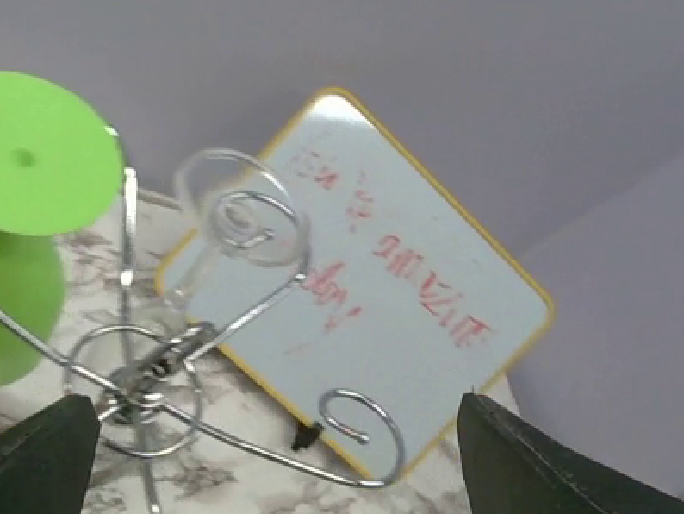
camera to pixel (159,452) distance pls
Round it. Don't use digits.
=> Sixty centimetres.
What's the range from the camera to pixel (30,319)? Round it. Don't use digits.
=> Thirty-one centimetres.
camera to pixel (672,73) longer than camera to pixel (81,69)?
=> Yes.
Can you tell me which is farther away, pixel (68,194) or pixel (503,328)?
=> Pixel (503,328).
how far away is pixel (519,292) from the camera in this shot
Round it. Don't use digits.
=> Seventy-four centimetres.
